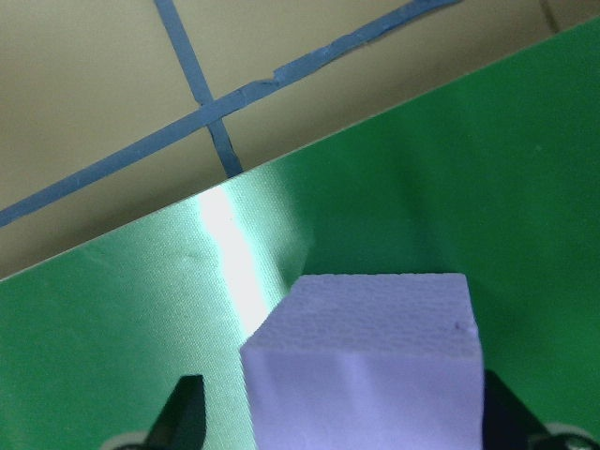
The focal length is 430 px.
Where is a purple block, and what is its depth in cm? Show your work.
Pixel: (363, 361)
Edges: (243, 361), (482, 361)
Apparent size = 482 - 243 = 239 px
True size ≈ 6.4 cm
Distance from the camera = focal length × true size / apparent size = 430 × 6.4 / 239 = 11.5 cm
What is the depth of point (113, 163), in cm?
25.8
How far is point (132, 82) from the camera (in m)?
0.244
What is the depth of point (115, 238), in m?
0.184
